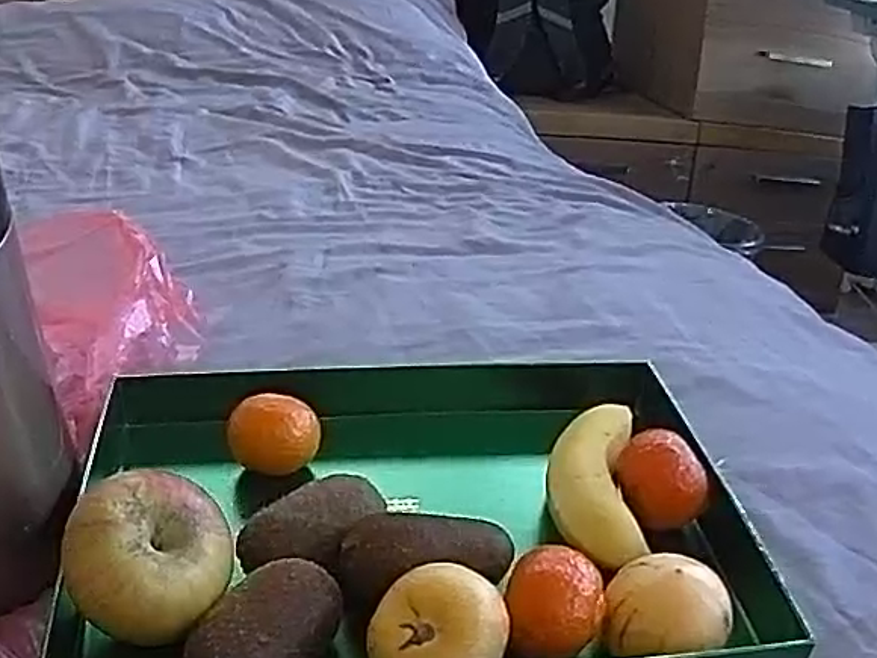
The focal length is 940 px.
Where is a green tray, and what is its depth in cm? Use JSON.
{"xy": [440, 437], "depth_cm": 49.3}
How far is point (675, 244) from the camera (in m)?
0.789
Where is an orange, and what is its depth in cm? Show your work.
Location: (549, 595)
Edges: (505, 602), (604, 602)
Size in the image = 604 - 505 = 99 px
Actual size ~ 3.8 cm
Depth = focal length * actual size / size in the image = 940 * 3.8 / 99 = 36.1 cm
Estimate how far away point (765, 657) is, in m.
0.329
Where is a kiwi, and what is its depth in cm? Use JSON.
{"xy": [272, 628], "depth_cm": 33.9}
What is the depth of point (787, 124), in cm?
167.6
